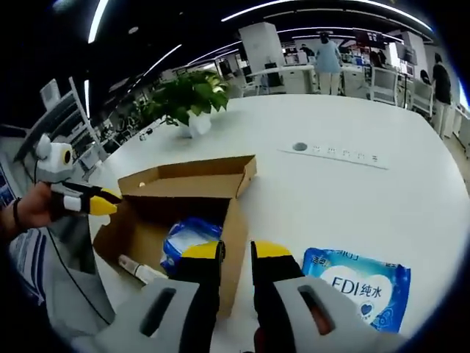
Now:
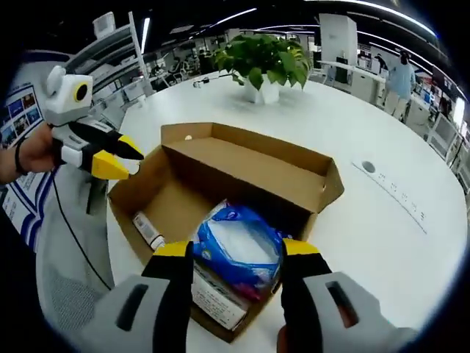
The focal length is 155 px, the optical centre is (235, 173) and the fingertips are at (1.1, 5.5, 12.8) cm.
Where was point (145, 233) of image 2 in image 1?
[129, 267]
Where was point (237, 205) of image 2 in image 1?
[185, 219]
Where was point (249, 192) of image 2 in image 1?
[188, 205]
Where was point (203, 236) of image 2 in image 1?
[166, 249]
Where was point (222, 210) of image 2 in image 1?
[176, 227]
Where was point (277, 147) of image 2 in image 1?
[208, 166]
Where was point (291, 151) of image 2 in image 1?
[221, 164]
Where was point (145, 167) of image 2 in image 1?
[116, 215]
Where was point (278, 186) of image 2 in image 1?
[206, 192]
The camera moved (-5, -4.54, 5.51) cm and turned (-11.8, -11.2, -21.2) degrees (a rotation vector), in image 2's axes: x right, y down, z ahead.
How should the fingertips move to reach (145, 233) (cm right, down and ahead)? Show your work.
Same point in image 1: (129, 267)
Lens distortion: too large to triangulate
Depth ≈ 21.1 cm
Right of the camera ≈ -14.8 cm
Down from the camera ≈ 9.8 cm
Offset = (right, down, depth) − fingertips = (-14.8, 9.8, 21.1) − (1.1, 5.5, 12.8) = (-15.9, 4.3, 8.3) cm
Would the fingertips close on that exact spot? no
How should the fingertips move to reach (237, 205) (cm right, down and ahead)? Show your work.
Same point in image 1: (185, 219)
Lens distortion: small
Corrected for the turn = (185, 219) rotated by (11.8, 11.2, 21.2) degrees = (211, 171)
Shift in y = 171 − 205 = -34 px
Pixels from centre = 171 − 173 = -2 px
Depth = (focal length × move down − pixels from centre × move ahead) ÷ shift = (155 × (-4.54) − (-2) × 5.51) ÷ (-34) = (-703.7 − (-11.02)) ÷ (-34) = -692.68 ÷ (-34) = 20.4 cm
Right of the camera = (x − centre x) × depth ÷ focal length = (237 − 235) × 20.4 ÷ 155 = 0.3 cm
Down from the camera = (y − centre y) × depth ÷ focal length = (205 − 173) × 20.4 ÷ 155 = 4.2 cm
Offset = (right, down, depth) − fingertips = (0.3, 4.2, 20.4) − (1.1, 5.5, 12.8) = (-0.8, -1.3, 7.6) cm
Would the fingertips close on that exact spot? no
